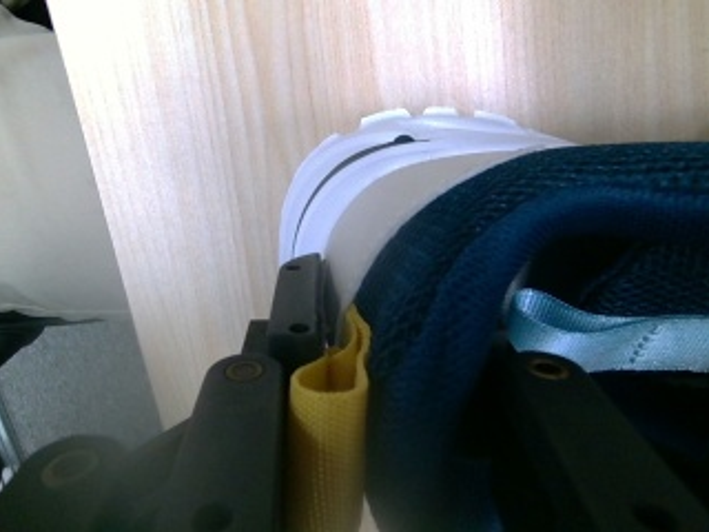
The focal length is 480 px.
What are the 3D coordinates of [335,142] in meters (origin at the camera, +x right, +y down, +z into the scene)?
(-0.006, -0.041, 0.159)

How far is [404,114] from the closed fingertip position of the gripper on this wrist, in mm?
75

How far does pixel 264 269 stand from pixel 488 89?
10.0 cm

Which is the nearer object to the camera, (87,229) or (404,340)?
(404,340)

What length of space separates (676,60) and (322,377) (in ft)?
0.491

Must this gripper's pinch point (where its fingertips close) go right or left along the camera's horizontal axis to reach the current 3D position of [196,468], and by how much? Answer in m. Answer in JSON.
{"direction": "left", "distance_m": 0.019}

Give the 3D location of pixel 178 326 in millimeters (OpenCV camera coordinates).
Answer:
(-72, 25, 192)

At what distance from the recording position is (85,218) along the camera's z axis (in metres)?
0.260

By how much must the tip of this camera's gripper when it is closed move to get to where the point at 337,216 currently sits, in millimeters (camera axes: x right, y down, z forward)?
(-6, -19, 11)

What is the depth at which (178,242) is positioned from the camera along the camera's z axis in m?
0.181

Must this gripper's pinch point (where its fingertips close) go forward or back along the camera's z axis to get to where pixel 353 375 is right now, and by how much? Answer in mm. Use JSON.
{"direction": "back", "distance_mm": 38}

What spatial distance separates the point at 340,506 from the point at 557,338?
0.056 m

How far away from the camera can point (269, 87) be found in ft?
0.529

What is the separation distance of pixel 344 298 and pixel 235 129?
0.099 metres

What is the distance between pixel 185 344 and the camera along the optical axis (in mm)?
195

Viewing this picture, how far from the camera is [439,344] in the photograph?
2.85 inches

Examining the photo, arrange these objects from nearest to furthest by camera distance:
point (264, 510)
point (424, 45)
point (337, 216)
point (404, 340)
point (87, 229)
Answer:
point (264, 510), point (404, 340), point (337, 216), point (424, 45), point (87, 229)

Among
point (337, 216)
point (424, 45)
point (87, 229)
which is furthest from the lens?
point (87, 229)

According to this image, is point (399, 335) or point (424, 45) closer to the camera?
point (399, 335)

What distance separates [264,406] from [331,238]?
6.1 cm

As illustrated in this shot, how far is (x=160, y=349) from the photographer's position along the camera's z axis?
0.195 m

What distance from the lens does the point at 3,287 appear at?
0.275m

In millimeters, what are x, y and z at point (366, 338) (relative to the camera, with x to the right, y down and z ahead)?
(2, 12, 79)

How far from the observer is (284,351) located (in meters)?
0.077

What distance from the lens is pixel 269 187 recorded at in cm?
17.2

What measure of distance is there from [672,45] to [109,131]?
186mm

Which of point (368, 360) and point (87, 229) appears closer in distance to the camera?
point (368, 360)
